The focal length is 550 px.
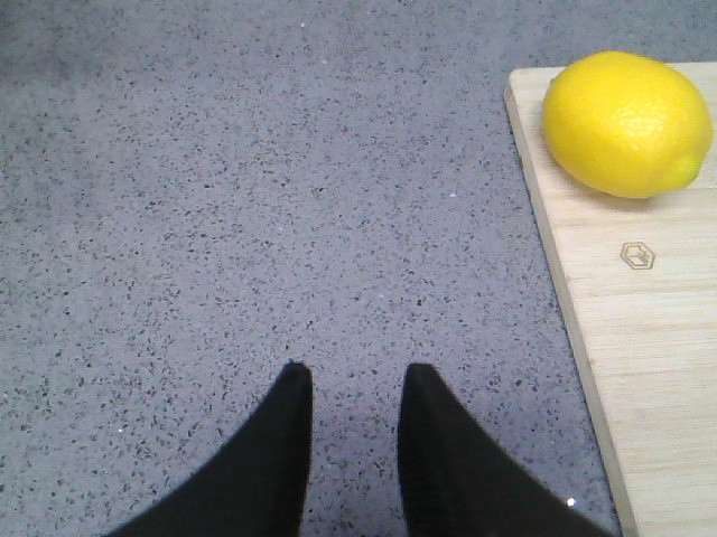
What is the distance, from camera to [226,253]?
11.98 inches

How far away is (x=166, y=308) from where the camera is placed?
288mm

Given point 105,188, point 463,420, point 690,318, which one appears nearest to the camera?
point 463,420

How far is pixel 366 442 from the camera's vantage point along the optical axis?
256mm

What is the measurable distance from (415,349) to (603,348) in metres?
0.09

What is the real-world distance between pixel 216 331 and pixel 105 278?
69mm

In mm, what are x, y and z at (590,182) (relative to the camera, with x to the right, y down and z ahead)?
(120, -33, 287)

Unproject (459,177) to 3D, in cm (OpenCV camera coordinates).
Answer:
(6.1, -4.1, 33.2)

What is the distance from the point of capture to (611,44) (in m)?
0.39

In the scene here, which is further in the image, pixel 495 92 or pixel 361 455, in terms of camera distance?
pixel 495 92

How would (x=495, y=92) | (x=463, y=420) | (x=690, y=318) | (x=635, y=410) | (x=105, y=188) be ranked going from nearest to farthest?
1. (x=463, y=420)
2. (x=635, y=410)
3. (x=690, y=318)
4. (x=105, y=188)
5. (x=495, y=92)

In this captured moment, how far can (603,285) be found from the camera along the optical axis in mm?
278

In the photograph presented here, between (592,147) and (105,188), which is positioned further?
(105,188)

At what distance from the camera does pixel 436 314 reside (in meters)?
0.29

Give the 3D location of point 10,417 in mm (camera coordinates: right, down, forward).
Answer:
(-163, 80, 260)

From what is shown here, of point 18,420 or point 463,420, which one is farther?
point 18,420

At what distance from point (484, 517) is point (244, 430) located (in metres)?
0.04

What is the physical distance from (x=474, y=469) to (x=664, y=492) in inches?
8.09

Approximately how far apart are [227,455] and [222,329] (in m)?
0.21

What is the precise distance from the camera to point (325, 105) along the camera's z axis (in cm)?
35.9

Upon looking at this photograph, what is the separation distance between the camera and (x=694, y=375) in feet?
0.84

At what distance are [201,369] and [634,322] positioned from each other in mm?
212

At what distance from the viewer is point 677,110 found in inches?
10.09
